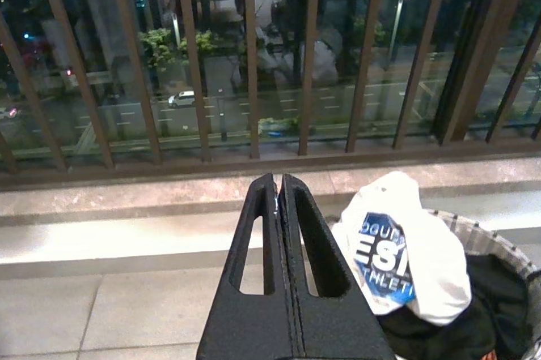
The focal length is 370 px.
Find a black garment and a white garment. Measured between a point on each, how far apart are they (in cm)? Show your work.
Black garment: pixel (449, 347), depth ≈ 60.6 cm
White garment: pixel (401, 248), depth ≈ 61.6 cm
Offset across the image ≈ 18.2 cm
Depth offset = 61.6 − 60.6 = 1.0 cm
Distance = √(offset across the image² + depth offset²) = √(18.2² + 1.0²) = 18.2 cm
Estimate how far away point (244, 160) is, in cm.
98.3
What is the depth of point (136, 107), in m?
0.91
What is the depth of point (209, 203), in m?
0.95
